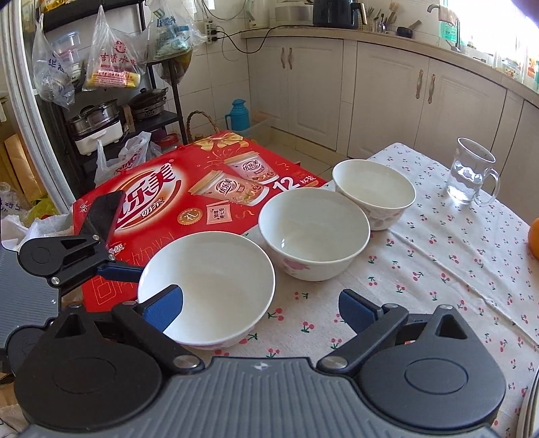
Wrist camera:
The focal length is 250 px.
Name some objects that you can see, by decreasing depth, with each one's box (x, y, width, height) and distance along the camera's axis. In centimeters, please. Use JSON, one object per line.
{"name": "blue thermos jug", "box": [225, 99, 25, 32], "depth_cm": 148.4}
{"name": "black metal shelf", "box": [77, 111, 102, 63], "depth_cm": 97.0}
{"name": "clear plastic bag", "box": [156, 50, 37, 35], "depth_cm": 95.1}
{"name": "clear plastic bag", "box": [146, 141, 17, 21], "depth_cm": 92.8}
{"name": "clear plastic bag", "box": [94, 132, 57, 55], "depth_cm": 86.4}
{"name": "clear plastic bag", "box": [83, 5, 63, 86], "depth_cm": 71.9}
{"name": "red cardboard box", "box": [73, 131, 252, 181], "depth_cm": 44.2}

